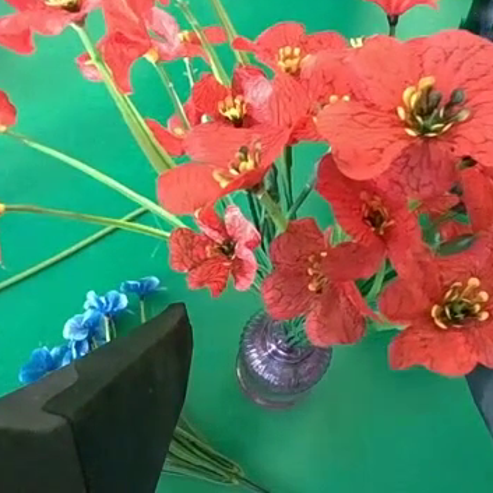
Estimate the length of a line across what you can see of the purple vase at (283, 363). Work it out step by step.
Real span ≈ 5.8 cm
Edge pixels: (238, 354), (325, 372)
Apparent span = √((325 − 238)² + (372 − 354)²) = 89 px
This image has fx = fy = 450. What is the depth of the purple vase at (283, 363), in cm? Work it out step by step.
Depth = focal length × real span / apparent span = 450 × 5.8 / 89 = 29.3 cm
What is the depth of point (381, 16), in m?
0.565
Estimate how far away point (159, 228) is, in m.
0.410
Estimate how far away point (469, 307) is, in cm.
8.7
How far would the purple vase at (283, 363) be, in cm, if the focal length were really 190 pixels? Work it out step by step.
Depth = focal length × real span / apparent span = 190 × 5.8 / 89 = 12.4 cm
